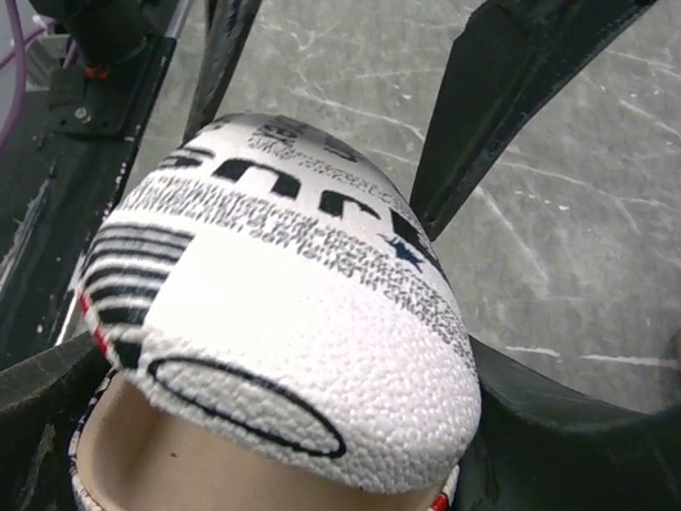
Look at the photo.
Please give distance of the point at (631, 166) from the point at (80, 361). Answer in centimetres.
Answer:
~39.2 cm
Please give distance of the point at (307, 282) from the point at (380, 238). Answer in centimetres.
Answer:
~1.8 cm
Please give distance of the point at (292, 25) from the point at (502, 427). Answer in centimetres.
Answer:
~47.4 cm
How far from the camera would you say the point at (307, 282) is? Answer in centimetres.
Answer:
~6.9 cm
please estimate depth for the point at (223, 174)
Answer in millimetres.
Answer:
~82 mm
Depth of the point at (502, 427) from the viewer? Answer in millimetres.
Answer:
~75 mm
